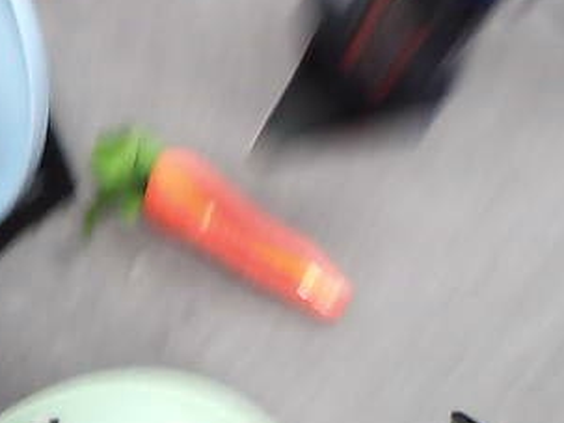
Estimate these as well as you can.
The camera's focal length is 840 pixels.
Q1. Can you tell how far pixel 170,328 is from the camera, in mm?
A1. I'd estimate 469 millimeters.

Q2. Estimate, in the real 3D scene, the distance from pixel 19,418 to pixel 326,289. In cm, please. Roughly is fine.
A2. They're about 17 centimeters apart.

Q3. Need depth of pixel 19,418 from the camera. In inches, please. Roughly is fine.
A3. The camera is 16 inches from pixel 19,418.

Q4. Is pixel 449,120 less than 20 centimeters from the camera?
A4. Nope

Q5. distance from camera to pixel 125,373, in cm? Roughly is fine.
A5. 45 centimeters, roughly.

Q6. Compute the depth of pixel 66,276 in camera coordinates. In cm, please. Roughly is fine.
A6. It's 50 centimeters away.

